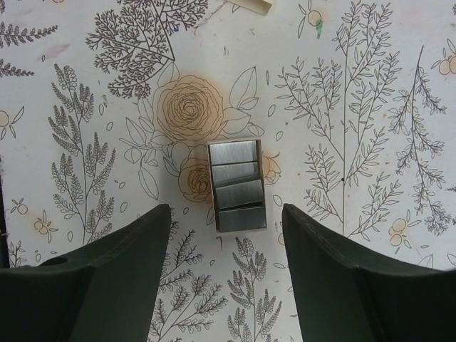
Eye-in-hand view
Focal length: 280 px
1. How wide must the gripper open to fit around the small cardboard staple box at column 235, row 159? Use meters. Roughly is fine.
0.03 m
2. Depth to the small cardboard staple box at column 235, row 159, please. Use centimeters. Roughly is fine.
16 cm
